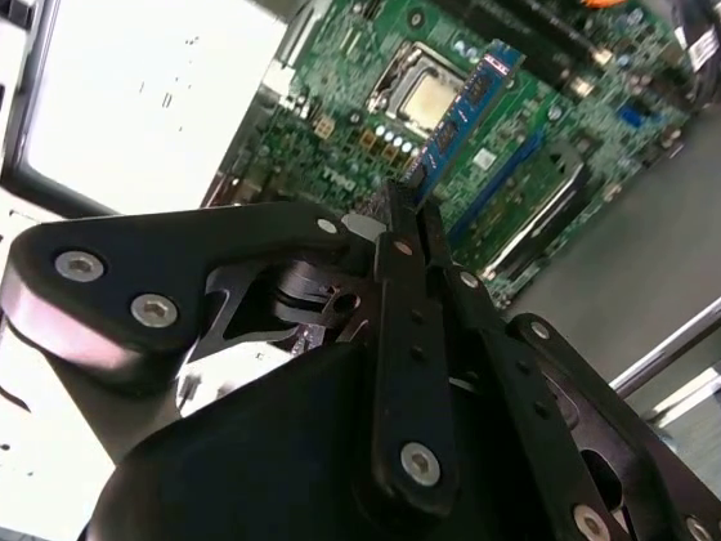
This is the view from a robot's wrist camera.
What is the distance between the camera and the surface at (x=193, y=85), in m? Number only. 0.201
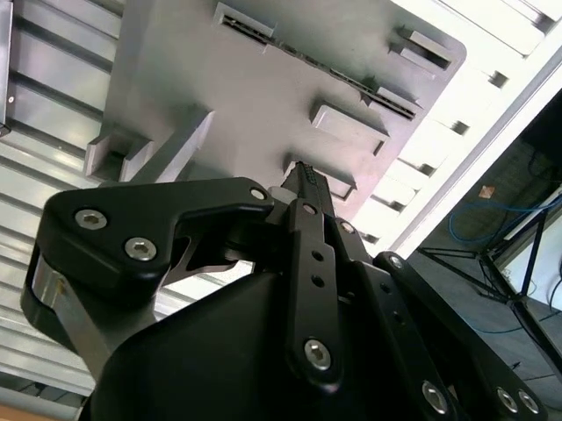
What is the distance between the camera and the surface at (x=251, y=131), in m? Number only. 0.262
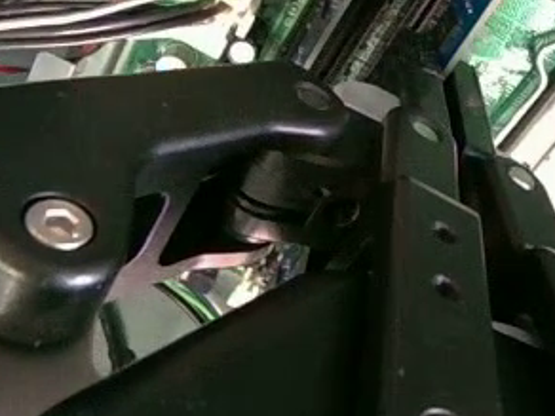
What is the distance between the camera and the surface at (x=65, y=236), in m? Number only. 0.078
